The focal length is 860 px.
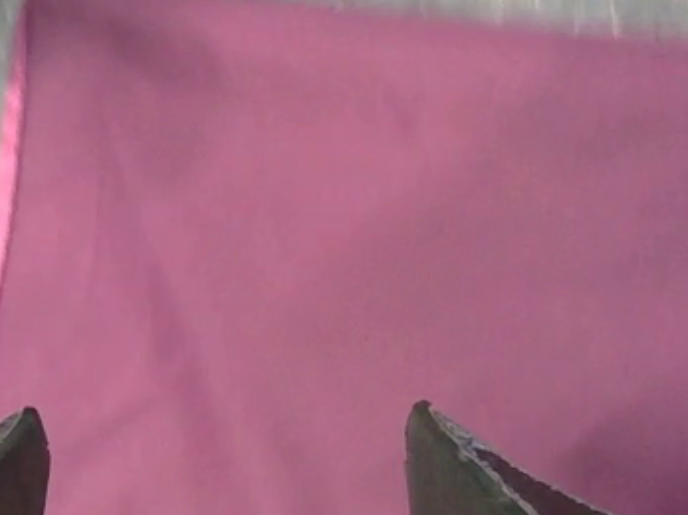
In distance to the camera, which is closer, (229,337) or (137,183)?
(229,337)

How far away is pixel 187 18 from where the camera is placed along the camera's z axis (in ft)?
0.840

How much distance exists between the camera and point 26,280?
0.278m

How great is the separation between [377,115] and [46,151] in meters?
0.122

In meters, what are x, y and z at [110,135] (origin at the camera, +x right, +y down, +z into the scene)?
(-0.074, -0.038, 0.266)

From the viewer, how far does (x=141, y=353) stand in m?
0.250

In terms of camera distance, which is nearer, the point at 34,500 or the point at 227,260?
the point at 34,500

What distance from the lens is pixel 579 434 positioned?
189mm

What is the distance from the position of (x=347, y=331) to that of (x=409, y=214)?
0.033 metres

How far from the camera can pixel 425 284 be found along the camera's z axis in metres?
0.209

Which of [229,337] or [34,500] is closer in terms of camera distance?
[34,500]

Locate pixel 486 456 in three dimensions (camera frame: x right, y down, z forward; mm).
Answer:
(19, 28, 119)

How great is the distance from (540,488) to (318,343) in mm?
117

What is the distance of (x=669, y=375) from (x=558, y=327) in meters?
0.024

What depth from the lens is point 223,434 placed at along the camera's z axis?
0.232m

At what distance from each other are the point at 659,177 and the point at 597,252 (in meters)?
0.019

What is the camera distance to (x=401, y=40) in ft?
0.725

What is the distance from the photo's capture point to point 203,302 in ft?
0.788

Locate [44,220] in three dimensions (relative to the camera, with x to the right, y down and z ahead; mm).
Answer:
(-100, -12, 277)

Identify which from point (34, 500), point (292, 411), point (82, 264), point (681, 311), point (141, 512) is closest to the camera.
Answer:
point (34, 500)

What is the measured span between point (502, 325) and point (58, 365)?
0.474 feet

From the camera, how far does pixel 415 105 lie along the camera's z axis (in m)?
0.217

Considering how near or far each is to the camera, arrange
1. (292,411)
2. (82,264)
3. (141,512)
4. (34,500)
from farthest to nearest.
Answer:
(82,264) > (141,512) > (292,411) > (34,500)
